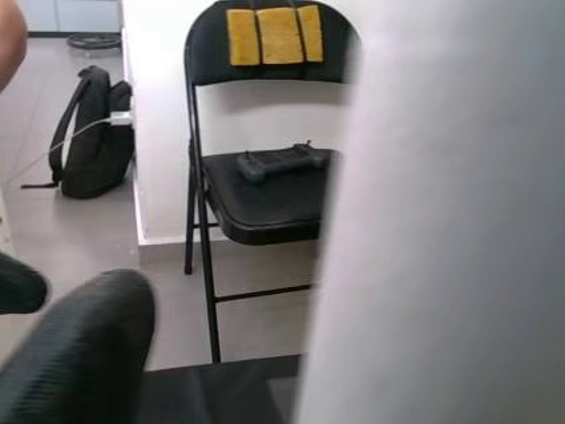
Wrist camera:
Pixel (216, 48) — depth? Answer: 1.064 m
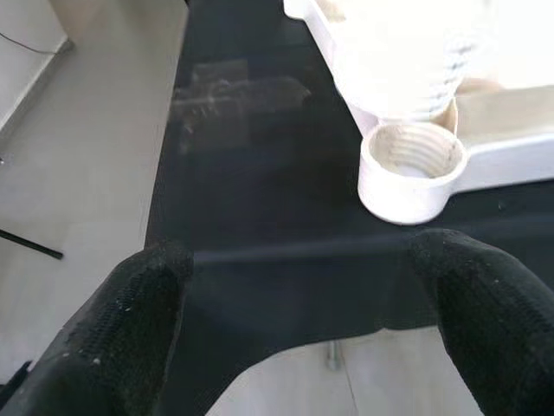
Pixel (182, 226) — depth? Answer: 0.273 m
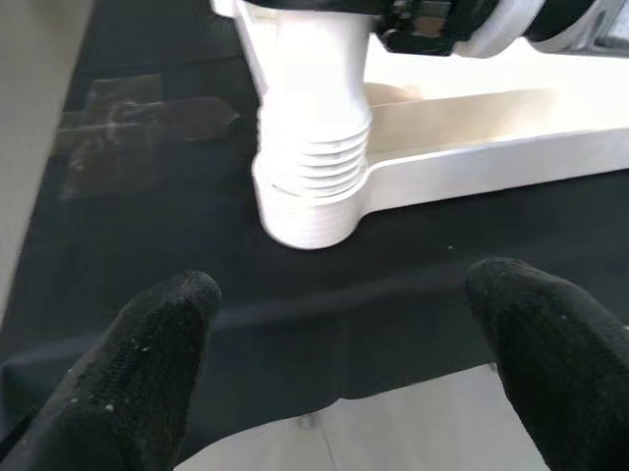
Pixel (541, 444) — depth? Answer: 0.070 m
